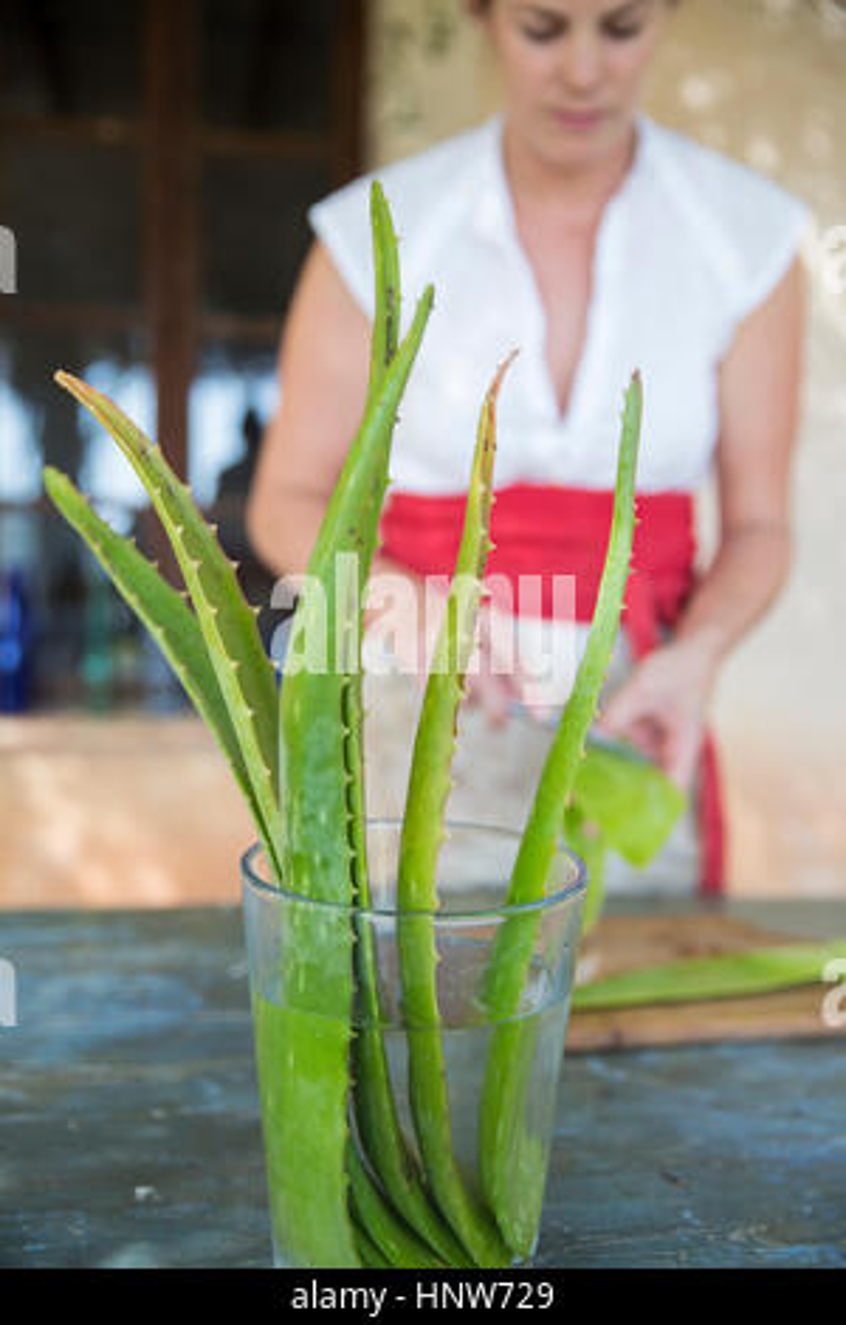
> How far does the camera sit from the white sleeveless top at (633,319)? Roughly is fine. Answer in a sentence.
The white sleeveless top at (633,319) is at a depth of 74 in.
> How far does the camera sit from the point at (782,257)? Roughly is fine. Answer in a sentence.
The point at (782,257) is at a depth of 74 in.
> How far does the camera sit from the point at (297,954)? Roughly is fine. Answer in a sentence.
The point at (297,954) is at a depth of 36 in.
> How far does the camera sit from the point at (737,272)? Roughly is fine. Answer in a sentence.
The point at (737,272) is at a depth of 74 in.
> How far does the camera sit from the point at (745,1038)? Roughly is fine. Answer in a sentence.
The point at (745,1038) is at a depth of 50 in.
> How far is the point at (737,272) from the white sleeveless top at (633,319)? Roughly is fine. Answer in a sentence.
The point at (737,272) and the white sleeveless top at (633,319) sit about 4 in from each other.
